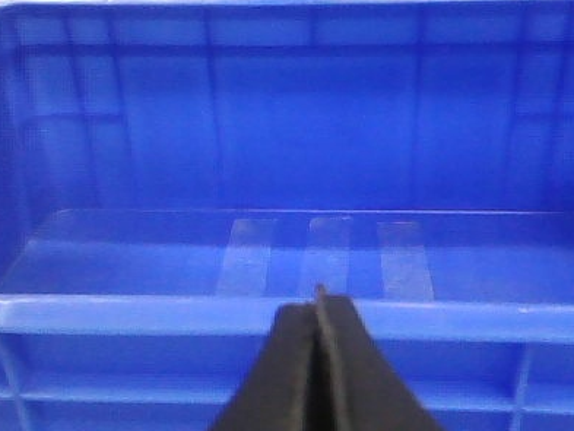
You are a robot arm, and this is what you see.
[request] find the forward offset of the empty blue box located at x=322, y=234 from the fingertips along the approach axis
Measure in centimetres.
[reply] Along where the gripper points, the separation between its tips and the empty blue box located at x=322, y=234 is 35.5 cm.
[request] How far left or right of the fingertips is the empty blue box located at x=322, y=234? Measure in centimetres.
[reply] Laterally, the empty blue box located at x=322, y=234 lies away from the gripper tips by 0.8 cm right.
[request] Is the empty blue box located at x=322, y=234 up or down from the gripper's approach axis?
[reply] In the gripper's own frame, pointing straight at the empty blue box located at x=322, y=234 requires the gripper to move down.
